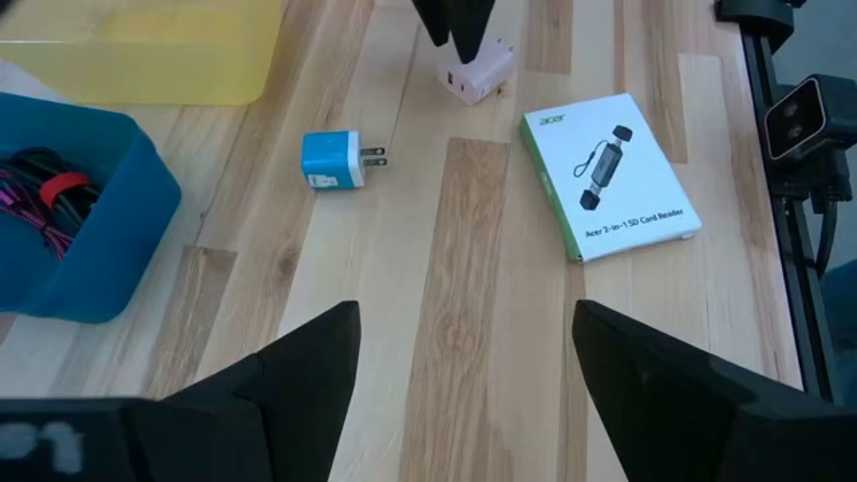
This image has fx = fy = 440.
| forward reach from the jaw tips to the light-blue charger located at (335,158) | 19 centimetres |
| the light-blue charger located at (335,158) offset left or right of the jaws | Left by 7 centimetres |
